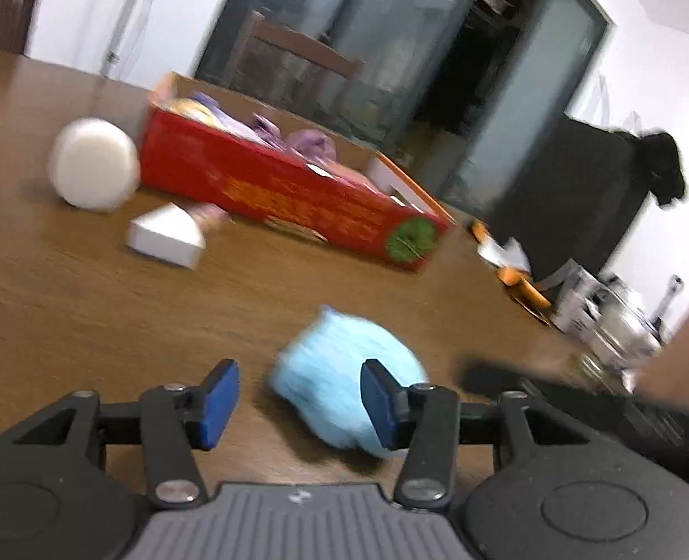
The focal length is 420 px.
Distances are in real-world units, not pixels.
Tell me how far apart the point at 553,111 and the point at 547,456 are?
10.154ft

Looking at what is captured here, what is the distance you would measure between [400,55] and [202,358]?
7.532 ft

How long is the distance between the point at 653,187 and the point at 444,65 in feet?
6.623

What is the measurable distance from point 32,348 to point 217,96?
434mm

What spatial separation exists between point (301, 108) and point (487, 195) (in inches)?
69.92

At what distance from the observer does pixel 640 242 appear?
234.4cm

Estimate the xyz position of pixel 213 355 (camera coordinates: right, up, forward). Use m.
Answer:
(-0.069, -0.041, 0.214)

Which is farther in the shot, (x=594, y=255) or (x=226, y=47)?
(x=226, y=47)

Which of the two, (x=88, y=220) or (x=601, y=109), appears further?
(x=601, y=109)

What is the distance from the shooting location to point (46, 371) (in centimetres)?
14.7

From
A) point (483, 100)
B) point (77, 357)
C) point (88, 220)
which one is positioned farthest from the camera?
point (483, 100)

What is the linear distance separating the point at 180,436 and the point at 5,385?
0.120m

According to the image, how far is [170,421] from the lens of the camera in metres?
0.080

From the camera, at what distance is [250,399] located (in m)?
0.202

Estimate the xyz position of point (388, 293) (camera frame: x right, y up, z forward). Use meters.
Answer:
(0.041, -0.012, 0.387)

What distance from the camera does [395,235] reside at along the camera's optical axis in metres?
0.426

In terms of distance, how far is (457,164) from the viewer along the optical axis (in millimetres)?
2566

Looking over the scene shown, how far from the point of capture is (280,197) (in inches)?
14.38

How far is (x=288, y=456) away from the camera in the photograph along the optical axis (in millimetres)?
184

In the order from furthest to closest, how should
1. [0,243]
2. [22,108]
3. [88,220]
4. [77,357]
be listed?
[22,108] > [88,220] > [0,243] > [77,357]

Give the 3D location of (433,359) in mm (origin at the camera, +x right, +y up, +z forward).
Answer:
(71, -63, 326)

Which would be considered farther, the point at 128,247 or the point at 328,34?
the point at 328,34

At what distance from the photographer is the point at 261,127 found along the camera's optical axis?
0.481 metres
